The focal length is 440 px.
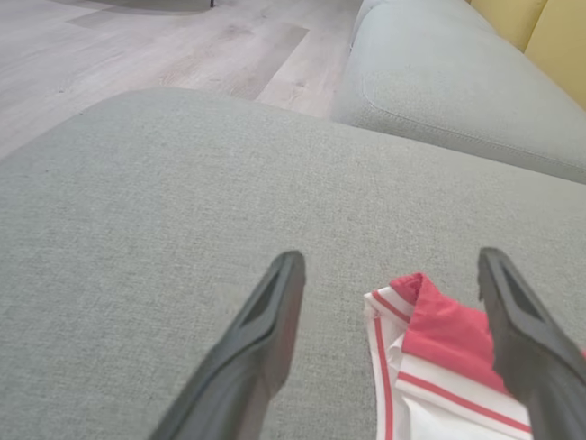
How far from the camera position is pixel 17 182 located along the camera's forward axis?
0.339m

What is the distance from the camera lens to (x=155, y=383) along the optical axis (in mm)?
222

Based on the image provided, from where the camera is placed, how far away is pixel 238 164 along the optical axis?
14.73 inches

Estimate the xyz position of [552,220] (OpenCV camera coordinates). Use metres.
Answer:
(0.238, 0.002, 0.370)

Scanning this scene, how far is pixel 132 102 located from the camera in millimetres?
470

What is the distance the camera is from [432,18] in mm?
1255

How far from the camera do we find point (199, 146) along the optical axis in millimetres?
395

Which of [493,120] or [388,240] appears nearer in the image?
[388,240]

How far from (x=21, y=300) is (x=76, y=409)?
72mm

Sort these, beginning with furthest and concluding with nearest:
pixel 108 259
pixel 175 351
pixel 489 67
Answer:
pixel 489 67
pixel 108 259
pixel 175 351

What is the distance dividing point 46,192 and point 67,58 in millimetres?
1298

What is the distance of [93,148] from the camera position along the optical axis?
38.1 centimetres

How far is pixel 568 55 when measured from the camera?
1092 millimetres

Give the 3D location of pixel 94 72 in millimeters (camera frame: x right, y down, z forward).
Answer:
(-565, -430, 1377)

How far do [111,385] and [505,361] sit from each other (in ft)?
0.630

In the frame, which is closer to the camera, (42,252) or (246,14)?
(42,252)

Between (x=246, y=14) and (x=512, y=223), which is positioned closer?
(x=512, y=223)

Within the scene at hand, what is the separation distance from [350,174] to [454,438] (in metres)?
0.237

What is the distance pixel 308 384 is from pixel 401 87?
1.972 ft

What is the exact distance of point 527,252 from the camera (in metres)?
0.323

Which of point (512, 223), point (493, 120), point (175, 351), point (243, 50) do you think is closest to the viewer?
point (175, 351)

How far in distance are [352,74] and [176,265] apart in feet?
2.050

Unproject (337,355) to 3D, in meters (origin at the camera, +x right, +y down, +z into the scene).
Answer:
(0.024, 0.072, 0.238)
